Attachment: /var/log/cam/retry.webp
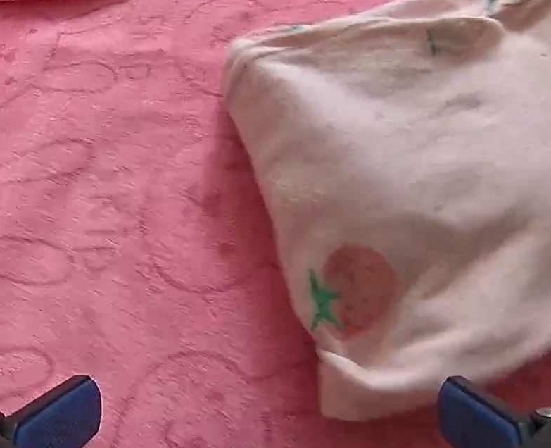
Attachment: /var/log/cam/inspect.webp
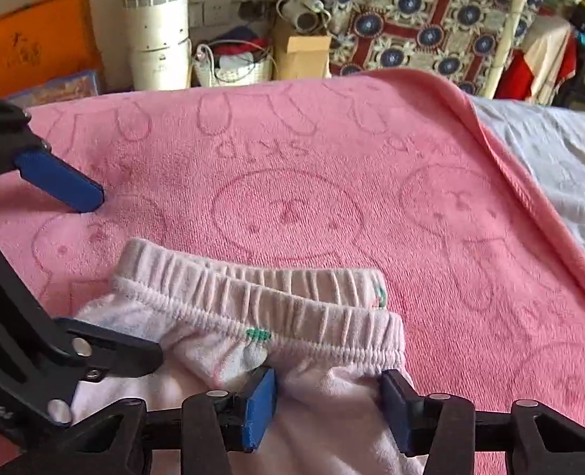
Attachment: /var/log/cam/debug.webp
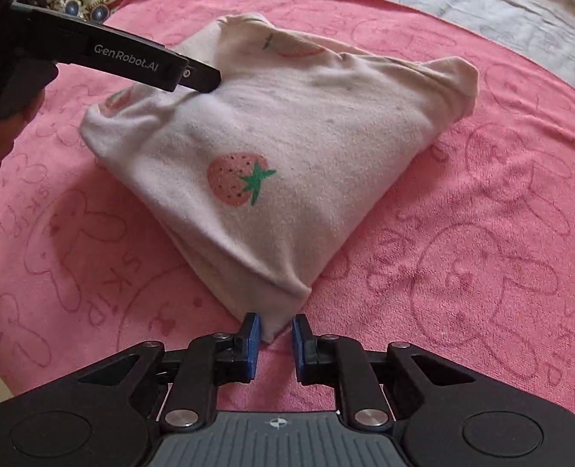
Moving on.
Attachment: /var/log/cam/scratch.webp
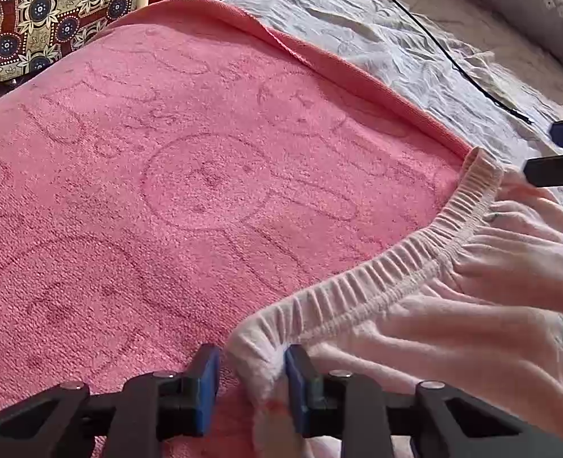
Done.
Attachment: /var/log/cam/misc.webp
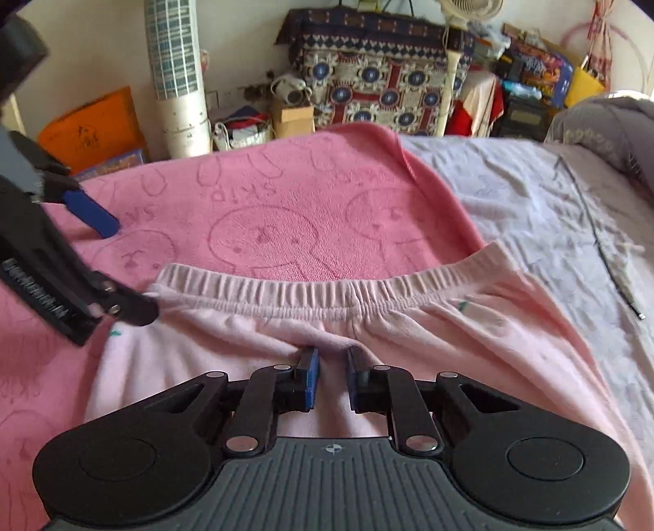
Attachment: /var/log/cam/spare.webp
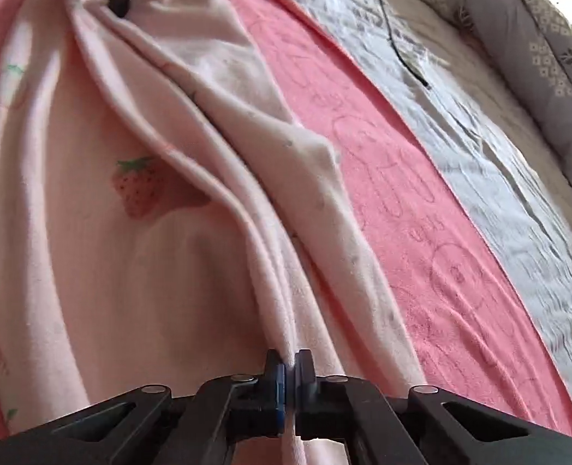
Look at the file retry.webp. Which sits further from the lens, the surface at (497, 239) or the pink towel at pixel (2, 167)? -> the pink towel at pixel (2, 167)
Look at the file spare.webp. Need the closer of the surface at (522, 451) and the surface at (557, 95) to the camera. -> the surface at (522, 451)
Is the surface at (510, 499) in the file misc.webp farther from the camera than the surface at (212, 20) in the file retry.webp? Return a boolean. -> false
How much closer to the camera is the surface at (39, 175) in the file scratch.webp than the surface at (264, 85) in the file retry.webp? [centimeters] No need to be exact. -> 4cm
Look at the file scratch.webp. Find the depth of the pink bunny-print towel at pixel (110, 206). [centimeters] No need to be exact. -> 17cm
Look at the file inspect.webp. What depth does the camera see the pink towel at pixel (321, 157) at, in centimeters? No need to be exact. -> 23cm
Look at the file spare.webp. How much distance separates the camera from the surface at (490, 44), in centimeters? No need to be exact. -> 79cm
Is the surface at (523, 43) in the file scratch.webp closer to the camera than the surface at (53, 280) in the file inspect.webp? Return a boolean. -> false
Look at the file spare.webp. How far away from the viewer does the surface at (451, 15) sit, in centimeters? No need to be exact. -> 83cm
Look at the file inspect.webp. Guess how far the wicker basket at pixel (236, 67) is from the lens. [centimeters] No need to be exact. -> 102cm
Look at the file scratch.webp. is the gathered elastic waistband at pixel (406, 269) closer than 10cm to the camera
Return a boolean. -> false
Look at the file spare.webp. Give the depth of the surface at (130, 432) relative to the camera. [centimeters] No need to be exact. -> 6cm
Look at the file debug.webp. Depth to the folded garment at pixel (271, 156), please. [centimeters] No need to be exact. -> 16cm
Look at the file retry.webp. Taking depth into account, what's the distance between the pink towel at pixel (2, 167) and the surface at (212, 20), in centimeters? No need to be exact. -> 14cm
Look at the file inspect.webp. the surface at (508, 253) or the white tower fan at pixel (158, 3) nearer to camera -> the surface at (508, 253)
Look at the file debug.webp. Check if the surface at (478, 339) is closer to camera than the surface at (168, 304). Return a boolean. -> true
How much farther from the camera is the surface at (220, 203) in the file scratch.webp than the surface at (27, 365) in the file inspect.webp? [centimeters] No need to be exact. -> 11cm
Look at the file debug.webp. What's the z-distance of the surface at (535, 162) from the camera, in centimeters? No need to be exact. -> 19cm
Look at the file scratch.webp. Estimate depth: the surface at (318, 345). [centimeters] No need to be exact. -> 16cm
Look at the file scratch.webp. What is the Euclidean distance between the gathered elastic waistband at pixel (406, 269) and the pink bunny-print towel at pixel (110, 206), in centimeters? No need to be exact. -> 13cm
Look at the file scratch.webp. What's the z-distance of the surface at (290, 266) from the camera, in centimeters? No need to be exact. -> 19cm
